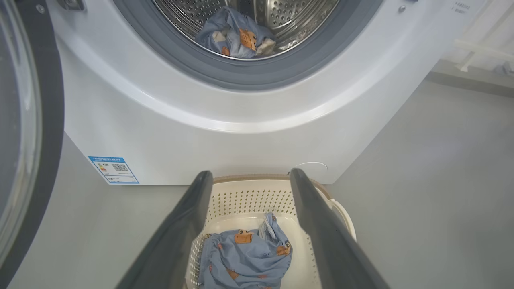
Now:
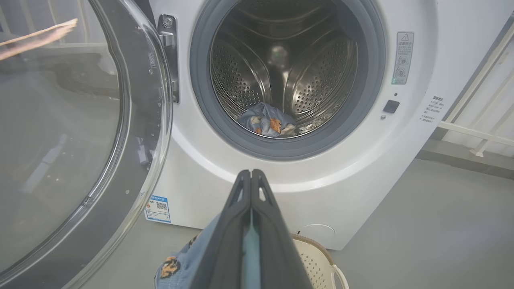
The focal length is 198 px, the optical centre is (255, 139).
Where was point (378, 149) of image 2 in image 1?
[391, 59]
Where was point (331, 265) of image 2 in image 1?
[329, 199]
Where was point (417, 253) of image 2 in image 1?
[406, 174]
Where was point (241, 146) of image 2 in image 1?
[202, 75]
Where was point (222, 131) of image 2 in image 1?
[168, 53]
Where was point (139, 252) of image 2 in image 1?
[109, 221]
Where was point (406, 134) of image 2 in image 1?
[432, 32]
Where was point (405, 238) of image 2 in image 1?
[395, 160]
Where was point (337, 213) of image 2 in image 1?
[332, 146]
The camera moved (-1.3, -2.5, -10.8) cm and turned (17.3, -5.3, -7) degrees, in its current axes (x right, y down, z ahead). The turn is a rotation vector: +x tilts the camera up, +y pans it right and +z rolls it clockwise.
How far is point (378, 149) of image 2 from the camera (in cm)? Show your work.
In image 1: (391, 59)
Lens distortion: small
Without the rotation = (391, 59) rotated by (-17.3, 5.3, 7) degrees = (416, 137)
Shift in x = 416 - 378 = 38 px
Pixels from centre = 416 - 255 = 161 px
Depth = (focal length × move right - pixels from centre × move ahead) / shift = (198 × (-1.3) - 161 × (-10.8)) / 38 = (-257.4 - (-1738.8)) / 38 = 1481.4 / 38 = 39.0 cm
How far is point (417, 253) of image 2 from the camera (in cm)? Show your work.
In image 1: (406, 174)
Lens distortion: too large to triangulate
Depth ≈ 61.4 cm
